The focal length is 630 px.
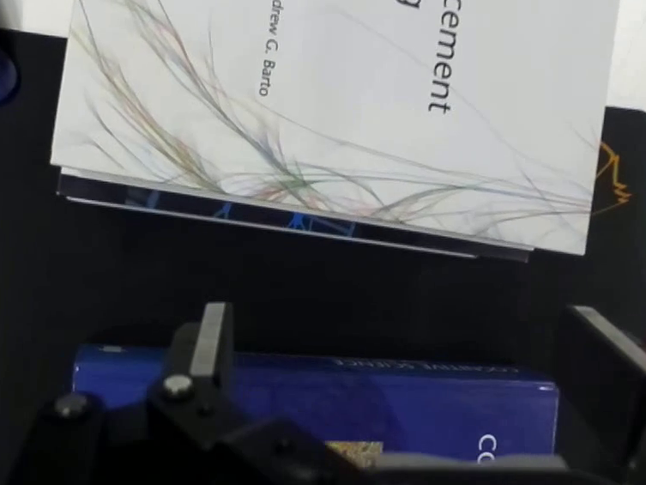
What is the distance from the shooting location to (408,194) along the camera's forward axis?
263mm

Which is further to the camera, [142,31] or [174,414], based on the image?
[142,31]

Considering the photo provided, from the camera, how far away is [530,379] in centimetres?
34.4

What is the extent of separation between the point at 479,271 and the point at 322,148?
168 mm

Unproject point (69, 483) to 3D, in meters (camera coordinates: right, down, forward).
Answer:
(-0.036, 0.034, 0.085)

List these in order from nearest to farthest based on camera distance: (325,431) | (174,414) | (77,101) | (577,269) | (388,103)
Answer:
1. (174,414)
2. (77,101)
3. (388,103)
4. (325,431)
5. (577,269)

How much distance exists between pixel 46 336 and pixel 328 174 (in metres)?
0.16

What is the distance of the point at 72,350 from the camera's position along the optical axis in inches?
11.85

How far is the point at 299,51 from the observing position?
248 millimetres

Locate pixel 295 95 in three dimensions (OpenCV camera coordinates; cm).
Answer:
(-1.1, -5.8, 24.6)

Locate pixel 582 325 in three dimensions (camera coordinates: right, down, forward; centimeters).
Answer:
(6.2, 2.0, 15.2)

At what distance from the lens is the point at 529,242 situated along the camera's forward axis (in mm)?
284

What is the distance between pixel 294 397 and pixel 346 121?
134 mm

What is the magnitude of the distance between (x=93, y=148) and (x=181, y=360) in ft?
0.41

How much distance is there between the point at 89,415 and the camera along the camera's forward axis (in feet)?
0.33

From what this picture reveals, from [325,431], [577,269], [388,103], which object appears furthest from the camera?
[577,269]

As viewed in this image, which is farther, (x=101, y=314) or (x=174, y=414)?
(x=101, y=314)

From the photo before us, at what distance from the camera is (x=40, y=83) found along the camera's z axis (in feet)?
0.96

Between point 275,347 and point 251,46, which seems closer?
point 251,46

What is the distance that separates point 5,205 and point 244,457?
25.0cm

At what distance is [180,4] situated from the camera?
232 mm

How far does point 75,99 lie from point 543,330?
30.5 centimetres

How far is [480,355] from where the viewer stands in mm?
380
